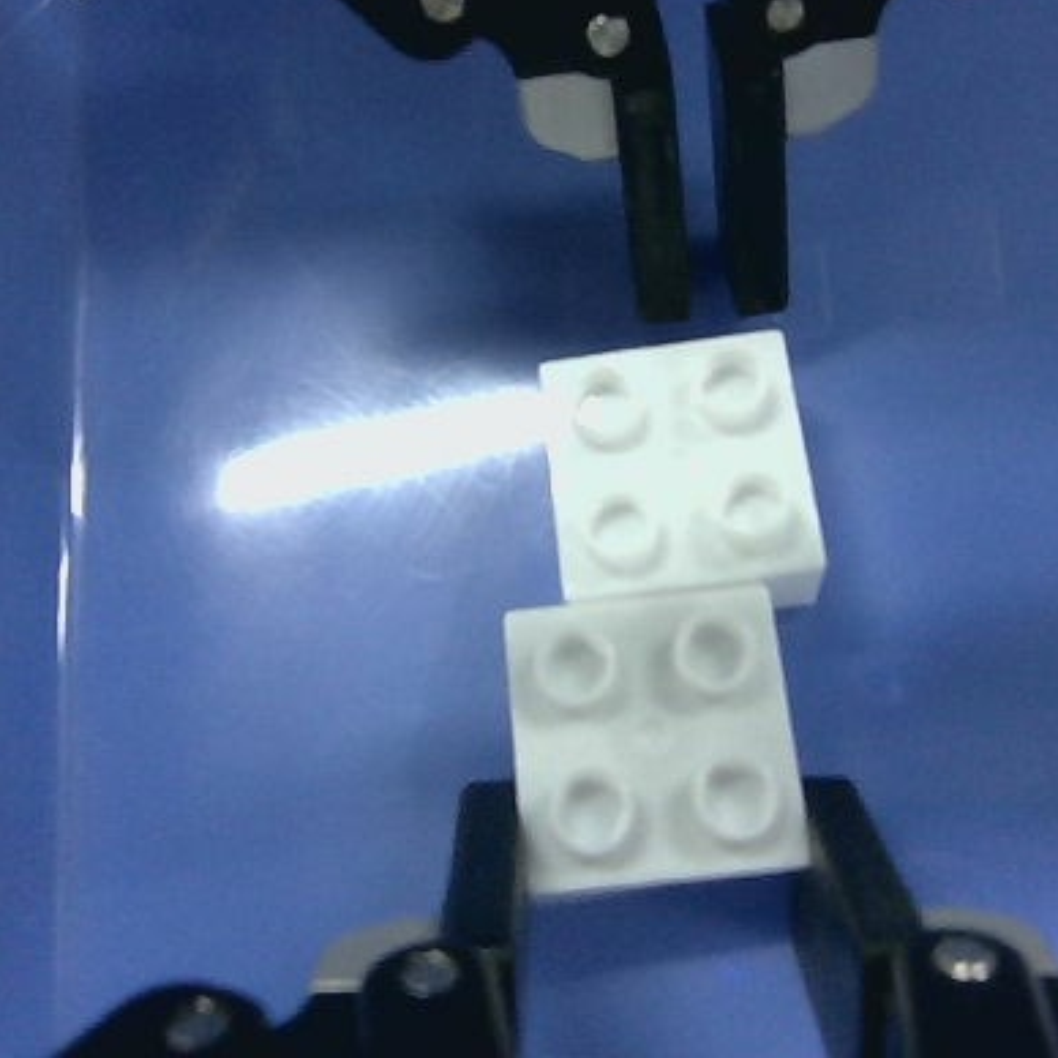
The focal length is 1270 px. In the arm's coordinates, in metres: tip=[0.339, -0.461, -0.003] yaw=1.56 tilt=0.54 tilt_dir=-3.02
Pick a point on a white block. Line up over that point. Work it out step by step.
White block: pixel (658, 778)
Where the gripper would land: (657, 860)
Error right in the picture ≈ 0.001 m
Error up in the picture ≈ 0.006 m
Picture right, in the arm's axes = (cos(yaw), sin(yaw)) = (cos(1.56), sin(1.56)) = (0.011, 1.000)
Picture up, in the arm's axes = (-sin(yaw), cos(yaw)) = (-1.000, 0.011)
Move = error right · picture right + error up · picture up = 0.001 · (0.011, 1.000) + 0.006 · (-1.000, 0.011) = (-0.006, 0.001) m
Target = tip + move = (0.339, -0.461) + (-0.006, 0.001) = (0.333, -0.460) m
Distance to move = √((-0.006)² + 0.001²) = 0.006 m
Lined up to begin with (within 0.02 m)? 0.006 < 0.02, so yes
